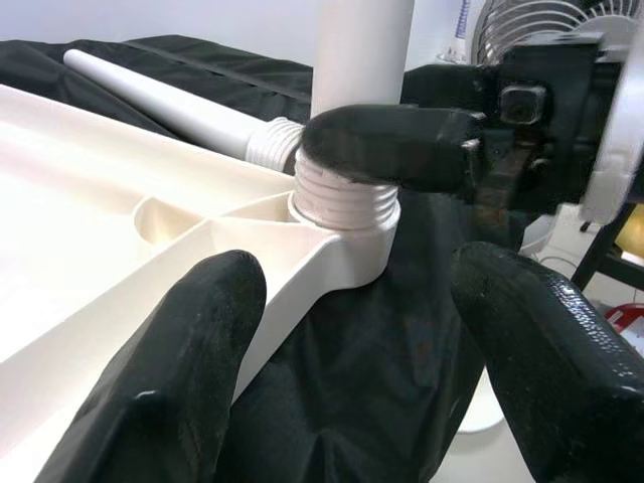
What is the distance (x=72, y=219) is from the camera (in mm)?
207

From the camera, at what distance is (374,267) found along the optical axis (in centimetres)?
20.1

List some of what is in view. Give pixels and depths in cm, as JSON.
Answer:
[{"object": "corner socket", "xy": [342, 235], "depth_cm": 18.4}]

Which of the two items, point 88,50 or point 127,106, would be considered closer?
point 127,106

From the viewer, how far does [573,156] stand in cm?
13.0

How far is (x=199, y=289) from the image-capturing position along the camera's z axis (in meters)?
0.075

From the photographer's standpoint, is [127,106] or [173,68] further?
[173,68]

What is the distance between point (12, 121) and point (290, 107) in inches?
8.51

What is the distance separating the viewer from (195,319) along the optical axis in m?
0.066

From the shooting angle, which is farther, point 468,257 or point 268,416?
point 268,416

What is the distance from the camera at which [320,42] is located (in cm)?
15.4

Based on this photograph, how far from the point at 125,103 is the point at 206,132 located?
0.122 meters

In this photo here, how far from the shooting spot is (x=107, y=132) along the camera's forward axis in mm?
246

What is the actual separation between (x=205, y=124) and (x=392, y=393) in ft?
0.729

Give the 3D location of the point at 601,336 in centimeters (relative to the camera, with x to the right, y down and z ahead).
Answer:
(4.1, 1.5, 6.1)

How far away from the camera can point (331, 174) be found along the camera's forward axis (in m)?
0.171

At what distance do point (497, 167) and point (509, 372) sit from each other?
0.079 m

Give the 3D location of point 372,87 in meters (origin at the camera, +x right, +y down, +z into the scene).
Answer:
(0.017, -0.057, 0.152)
